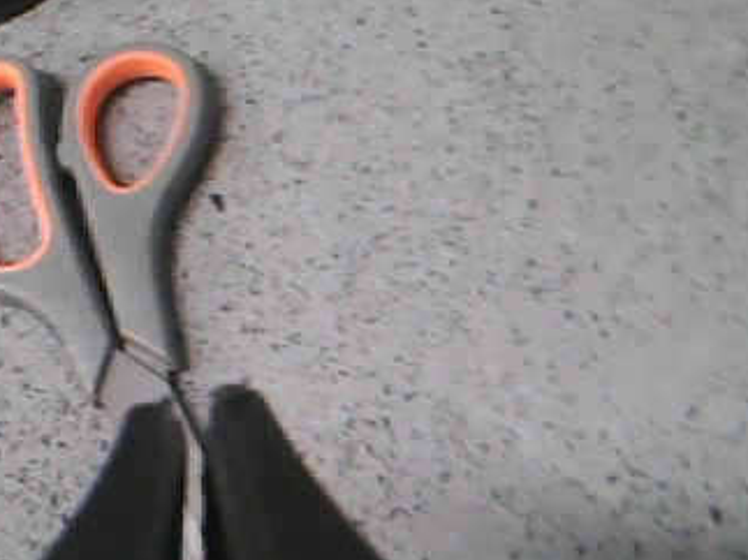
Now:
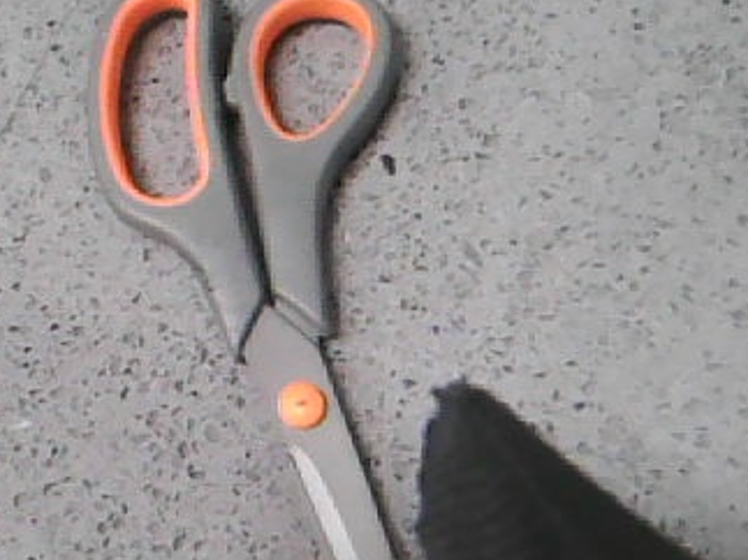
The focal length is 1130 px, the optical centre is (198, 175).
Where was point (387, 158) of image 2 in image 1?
[216, 196]
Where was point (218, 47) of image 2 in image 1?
[48, 118]
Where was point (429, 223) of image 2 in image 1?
[259, 250]
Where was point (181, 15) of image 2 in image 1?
[12, 93]
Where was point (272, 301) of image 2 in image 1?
[121, 345]
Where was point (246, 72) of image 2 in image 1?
[75, 137]
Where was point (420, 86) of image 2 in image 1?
[238, 127]
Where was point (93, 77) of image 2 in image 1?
out of view
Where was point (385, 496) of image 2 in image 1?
hidden
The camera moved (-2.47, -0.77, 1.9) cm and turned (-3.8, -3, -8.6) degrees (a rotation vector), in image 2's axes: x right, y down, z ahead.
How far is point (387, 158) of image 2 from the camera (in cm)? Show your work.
Match in image 1: (216, 196)
Lens distortion: small
With the camera's turn undone = (216, 196) rotated by (3.8, 3, 8.6) degrees = (277, 128)
Shift in x = 277 - 387 = -110 px
Pixels from centre = 277 - 198 = 79 px
Depth = (focal length * move right - pixels from centre * move ahead) / shift = (1130 * (-2.47) - 79 * 1.9) / (-110) = (-2791.1 - 150.1) / (-110) = -2941.2 / (-110) = 26.7 cm
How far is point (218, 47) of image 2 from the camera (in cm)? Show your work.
Match in image 1: (48, 118)
Lens distortion: small
With the camera's turn undone = (48, 118) rotated by (3.8, 3, 8.6) degrees = (123, 26)
Shift in x = 123 - 218 = -95 px
Pixels from centre = 123 - 198 = -75 px
Depth = (focal length * move right - pixels from centre * move ahead) / shift = (1130 * (-2.47) - (-75) * 1.9) / (-95) = (-2791.1 - (-142.5)) / (-95) = -2648.6 / (-95) = 27.9 cm
